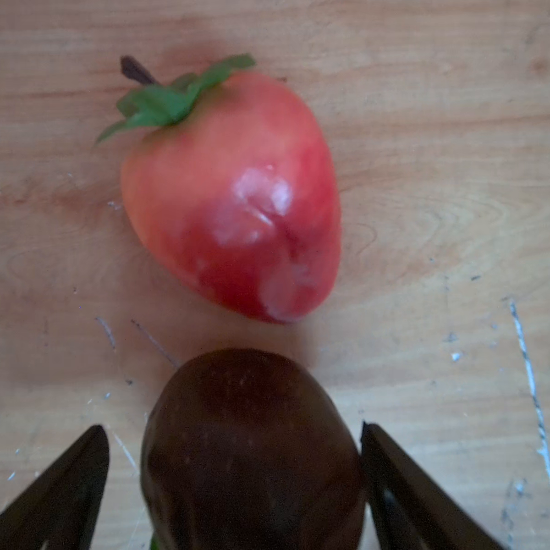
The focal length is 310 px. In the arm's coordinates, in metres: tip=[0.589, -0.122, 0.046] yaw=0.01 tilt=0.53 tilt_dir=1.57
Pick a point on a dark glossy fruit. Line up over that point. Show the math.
Dark glossy fruit: pixel (251, 452)
Going straight down, the gripper lands at: (230, 442)
Gap right in the picture: about 0.004 m
Gap up in the picture: about 0.011 m (measured parallel to the ground, though from here the point appears below the landing spot)
Picture right, in the arm's axes = (cos(yaw), sin(yaw)) = (cos(0.01), sin(0.01)) = (1.000, 0.010)
Picture up, in the arm's axes = (-sin(yaw), cos(yaw)) = (-0.010, 1.000)
Move = gap right * picture right + gap up * picture up = 0.004 * (1.000, 0.010) + 0.011 * (-0.010, 1.000) = (0.004, 0.011) m
New position = tip + move = (0.589, -0.122) + (0.004, 0.011) = (0.593, -0.111) m
Length of the move = sqrt(0.004^2 + 0.011^2) = 0.012 m
Lined up before moving (within 0.02 m)? 0.012 < 0.02, so yes
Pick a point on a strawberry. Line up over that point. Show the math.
Strawberry: pixel (233, 200)
Going straight down, the gripper lands at: (230, 442)
Gap right in the picture: about 0.001 m
Gap up in the picture: about 0.064 m
Picture right, in the arm's axes = (cos(yaw), sin(yaw)) = (cos(0.01), sin(0.01)) = (1.000, 0.010)
Picture up, in the arm's axes = (-sin(yaw), cos(yaw)) = (-0.010, 1.000)
Move = gap right * picture right + gap up * picture up = 0.001 * (1.000, 0.010) + 0.064 * (-0.010, 1.000) = (0.000, 0.064) m
New position = tip + move = (0.589, -0.122) + (0.000, 0.064) = (0.589, -0.058) m
Length of the move = sqrt(0.000^2 + 0.064^2) = 0.064 m
Lined up before moving (within 0.02 m)? 0.064 >= 0.02, so no
